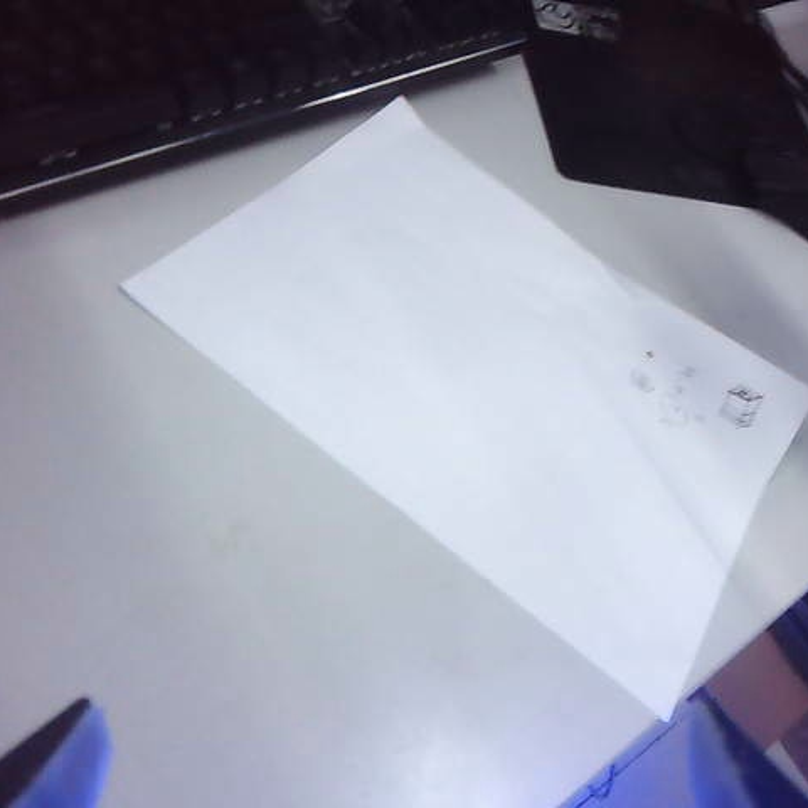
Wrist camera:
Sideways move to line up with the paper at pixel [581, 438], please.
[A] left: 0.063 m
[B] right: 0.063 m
[B]
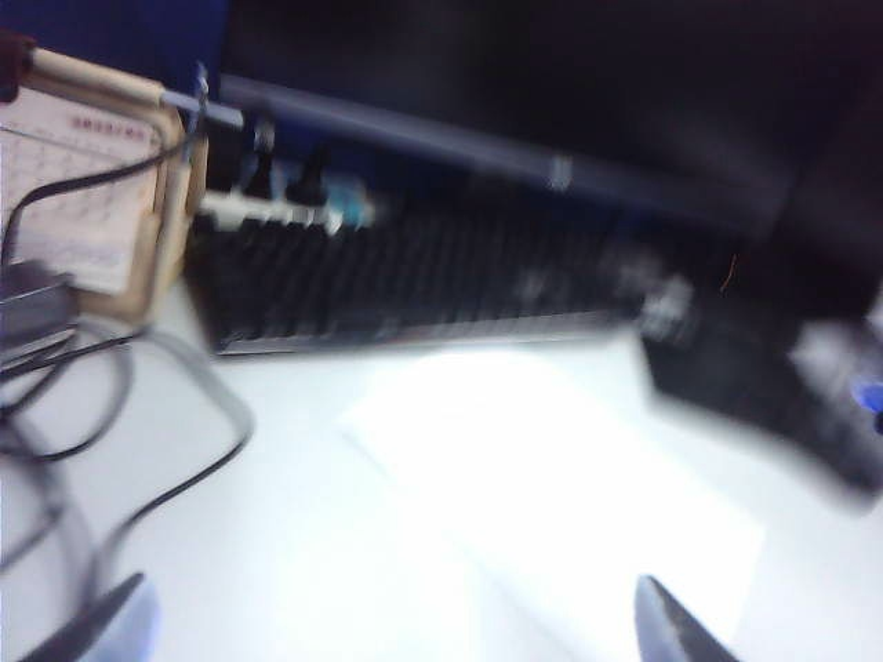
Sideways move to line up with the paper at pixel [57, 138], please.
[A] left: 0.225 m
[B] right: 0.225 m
[A]
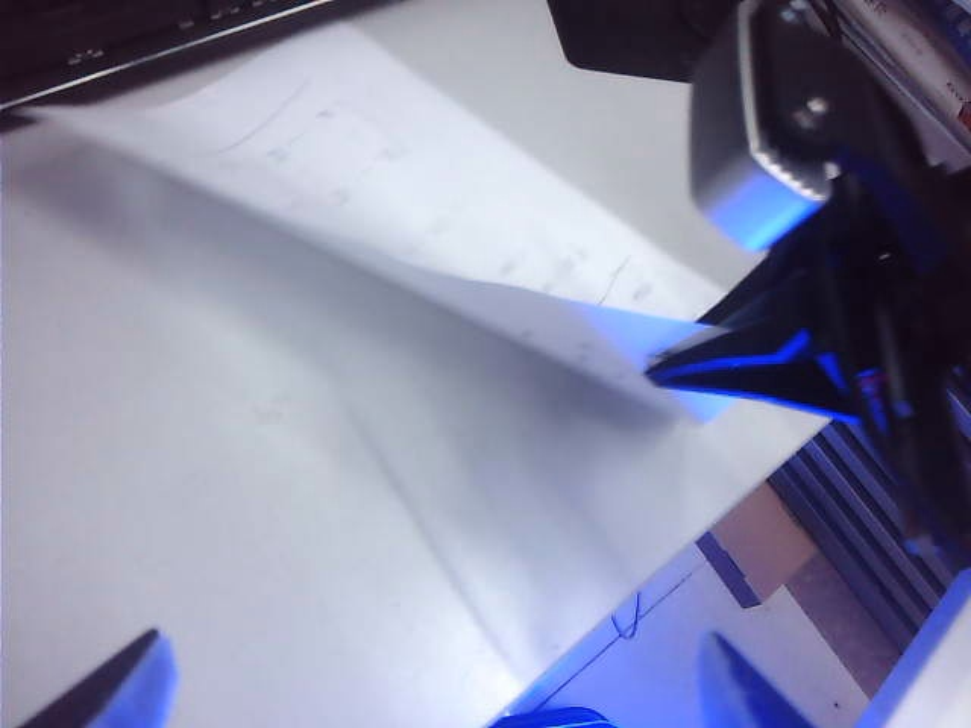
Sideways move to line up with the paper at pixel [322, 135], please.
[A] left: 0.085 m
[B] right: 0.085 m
[A]
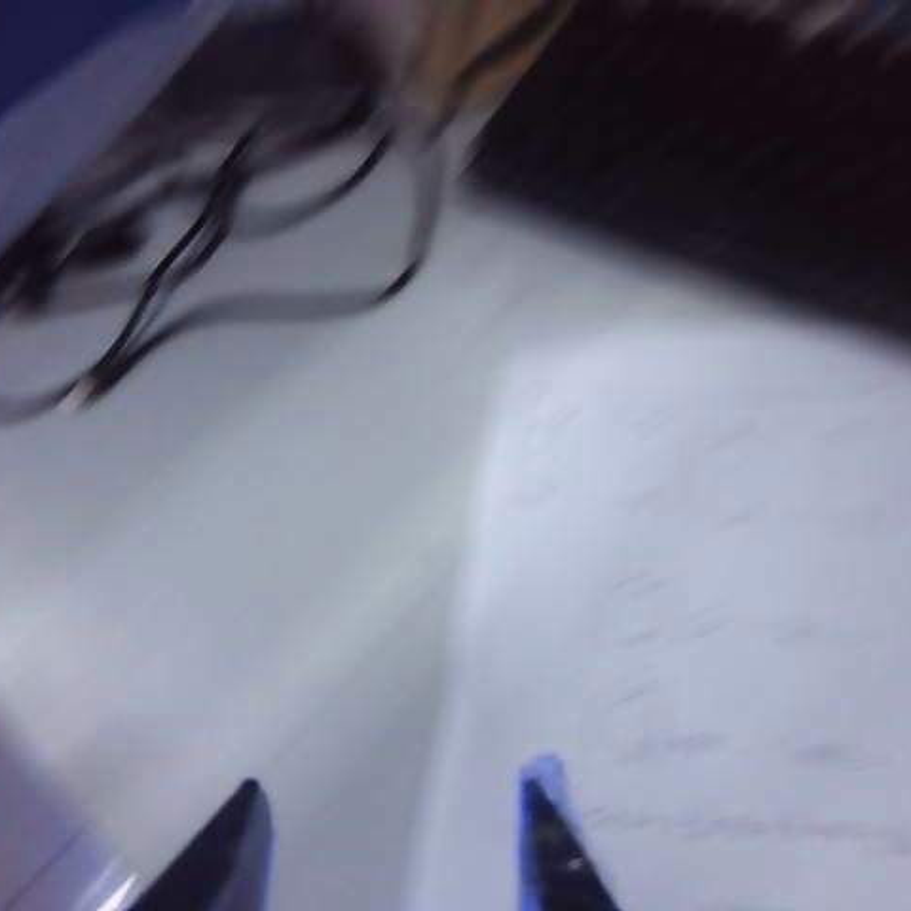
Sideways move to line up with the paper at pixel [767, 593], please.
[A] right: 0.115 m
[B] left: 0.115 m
[A]
